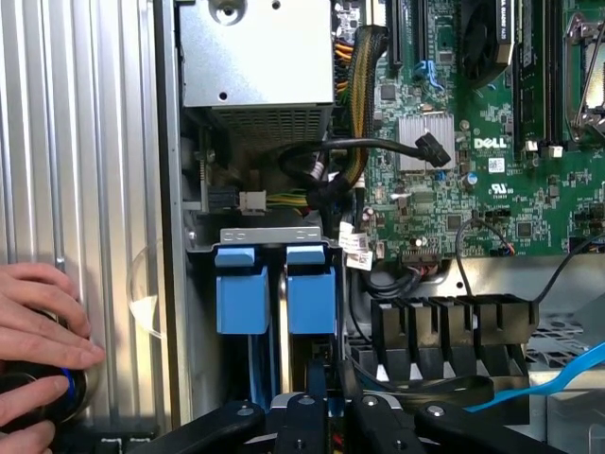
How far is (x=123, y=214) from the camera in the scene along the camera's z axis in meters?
0.33

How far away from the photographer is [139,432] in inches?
12.37

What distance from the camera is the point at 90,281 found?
329 millimetres

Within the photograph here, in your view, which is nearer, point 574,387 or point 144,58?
point 574,387

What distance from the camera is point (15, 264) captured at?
0.30 metres

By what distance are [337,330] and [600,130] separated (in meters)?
0.29

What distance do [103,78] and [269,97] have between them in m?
0.24

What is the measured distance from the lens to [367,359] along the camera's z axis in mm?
231

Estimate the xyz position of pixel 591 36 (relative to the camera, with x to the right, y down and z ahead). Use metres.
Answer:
(0.235, -0.159, 0.300)

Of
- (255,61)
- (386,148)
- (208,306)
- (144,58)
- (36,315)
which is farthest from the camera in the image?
(144,58)

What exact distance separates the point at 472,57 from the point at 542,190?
126mm

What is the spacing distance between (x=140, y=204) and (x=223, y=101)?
207mm

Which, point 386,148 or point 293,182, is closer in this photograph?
point 386,148

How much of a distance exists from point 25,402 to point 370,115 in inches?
12.23

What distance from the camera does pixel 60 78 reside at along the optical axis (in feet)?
1.06

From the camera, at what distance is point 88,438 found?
31.2cm

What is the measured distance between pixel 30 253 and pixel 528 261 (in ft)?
1.44

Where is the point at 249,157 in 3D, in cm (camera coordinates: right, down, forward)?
(-3.7, -5.1, 25.9)

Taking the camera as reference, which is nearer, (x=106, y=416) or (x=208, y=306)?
(x=208, y=306)

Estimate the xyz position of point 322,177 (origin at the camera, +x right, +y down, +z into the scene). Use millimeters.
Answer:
(18, -45, 310)

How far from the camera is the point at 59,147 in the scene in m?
0.33

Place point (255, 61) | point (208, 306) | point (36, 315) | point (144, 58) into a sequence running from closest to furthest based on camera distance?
point (255, 61) → point (208, 306) → point (36, 315) → point (144, 58)

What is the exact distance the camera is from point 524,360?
0.23 meters
